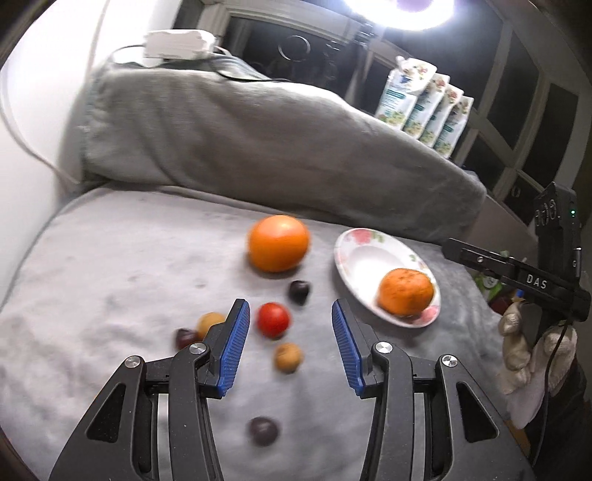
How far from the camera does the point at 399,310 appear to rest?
235mm

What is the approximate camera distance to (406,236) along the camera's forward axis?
18.09 inches

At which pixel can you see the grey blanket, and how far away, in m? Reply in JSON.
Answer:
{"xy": [111, 281], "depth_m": 0.182}

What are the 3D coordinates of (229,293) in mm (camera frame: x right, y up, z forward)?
(-65, -50, 228)

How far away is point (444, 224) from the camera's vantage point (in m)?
0.451

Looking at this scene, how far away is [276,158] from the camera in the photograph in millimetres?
309

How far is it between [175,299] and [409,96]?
614 millimetres

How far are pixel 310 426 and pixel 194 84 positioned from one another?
15.89 inches

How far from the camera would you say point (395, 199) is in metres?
0.392

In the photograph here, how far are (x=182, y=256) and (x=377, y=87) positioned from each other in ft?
3.834

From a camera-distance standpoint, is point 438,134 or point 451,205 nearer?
point 451,205

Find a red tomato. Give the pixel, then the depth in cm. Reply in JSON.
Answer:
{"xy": [273, 319], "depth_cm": 19.7}

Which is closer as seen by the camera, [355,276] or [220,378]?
[220,378]

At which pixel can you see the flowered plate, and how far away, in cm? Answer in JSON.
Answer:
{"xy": [355, 240], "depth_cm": 33.5}

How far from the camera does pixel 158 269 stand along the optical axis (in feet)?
0.715

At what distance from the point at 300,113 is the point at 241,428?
353 millimetres

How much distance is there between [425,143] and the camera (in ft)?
1.656

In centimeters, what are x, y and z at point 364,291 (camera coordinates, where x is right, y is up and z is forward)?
(9.6, -5.9, 28.5)

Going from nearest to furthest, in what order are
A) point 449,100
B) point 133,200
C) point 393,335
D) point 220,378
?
point 220,378 < point 393,335 < point 133,200 < point 449,100

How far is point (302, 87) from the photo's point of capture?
0.893ft

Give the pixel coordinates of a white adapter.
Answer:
(174,44)

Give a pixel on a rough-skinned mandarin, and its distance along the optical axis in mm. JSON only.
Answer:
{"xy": [406, 292], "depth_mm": 229}
